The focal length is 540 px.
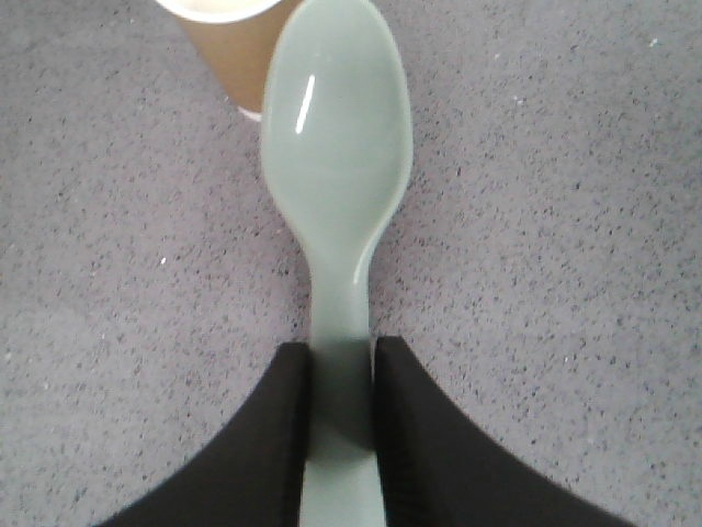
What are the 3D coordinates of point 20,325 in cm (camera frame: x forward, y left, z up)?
(35.4, 20.7, -5.5)

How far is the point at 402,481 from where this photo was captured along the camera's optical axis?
3.31 inches

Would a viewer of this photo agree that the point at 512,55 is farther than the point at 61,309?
Yes

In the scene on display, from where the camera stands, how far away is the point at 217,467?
71 mm

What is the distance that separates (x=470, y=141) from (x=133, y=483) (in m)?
0.302

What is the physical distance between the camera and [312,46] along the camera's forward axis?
0.483 feet

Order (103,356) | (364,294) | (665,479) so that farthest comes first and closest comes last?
(103,356) > (665,479) > (364,294)

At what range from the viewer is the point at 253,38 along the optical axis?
0.883 feet

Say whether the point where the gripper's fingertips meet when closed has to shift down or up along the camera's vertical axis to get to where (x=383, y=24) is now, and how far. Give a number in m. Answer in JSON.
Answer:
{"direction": "up", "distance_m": 0.088}

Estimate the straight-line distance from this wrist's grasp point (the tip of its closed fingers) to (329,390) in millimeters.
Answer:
7

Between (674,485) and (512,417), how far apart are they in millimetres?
93

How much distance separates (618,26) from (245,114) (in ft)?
0.886

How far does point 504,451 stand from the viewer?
0.076 metres

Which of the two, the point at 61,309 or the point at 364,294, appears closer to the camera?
the point at 364,294

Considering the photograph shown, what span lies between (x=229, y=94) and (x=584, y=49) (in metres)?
0.247

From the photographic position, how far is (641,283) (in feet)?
1.097

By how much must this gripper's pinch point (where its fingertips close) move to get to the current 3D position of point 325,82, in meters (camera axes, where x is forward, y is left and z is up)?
(0.026, 0.004, 0.073)

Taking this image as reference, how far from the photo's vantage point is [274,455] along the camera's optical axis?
7.4 centimetres

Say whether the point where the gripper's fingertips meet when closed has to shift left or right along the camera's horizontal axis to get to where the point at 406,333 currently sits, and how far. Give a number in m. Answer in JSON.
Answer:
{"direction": "right", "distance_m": 0.041}

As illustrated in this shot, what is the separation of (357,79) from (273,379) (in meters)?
0.086

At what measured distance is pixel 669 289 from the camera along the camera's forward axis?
0.332 m

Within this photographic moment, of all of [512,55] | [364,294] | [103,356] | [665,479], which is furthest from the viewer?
[512,55]

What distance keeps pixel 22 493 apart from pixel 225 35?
0.291 meters

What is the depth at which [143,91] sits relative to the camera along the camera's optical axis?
0.395 meters

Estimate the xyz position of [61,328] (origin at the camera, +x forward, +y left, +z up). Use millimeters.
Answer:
(351, 179, -57)

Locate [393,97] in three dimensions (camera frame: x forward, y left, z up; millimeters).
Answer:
(147, -15, 39)

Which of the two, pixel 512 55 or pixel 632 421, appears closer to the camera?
pixel 632 421
